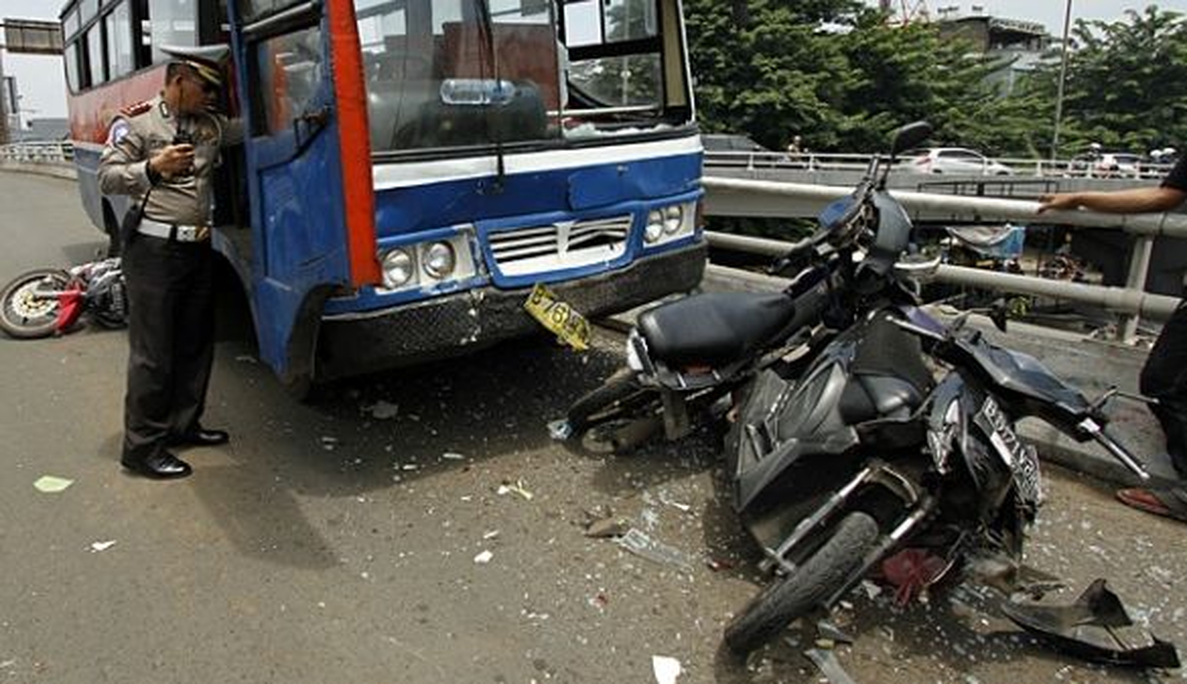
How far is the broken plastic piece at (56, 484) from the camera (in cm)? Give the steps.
Opposite edges: (33, 483), (73, 483)
True size ≈ 18.9 cm
Apparent size = 73 − 33 = 40 px
Focal length ≈ 820 px
Depth = focal length × true size ÷ apparent size = 820 × 18.9 ÷ 40 = 387.4 cm
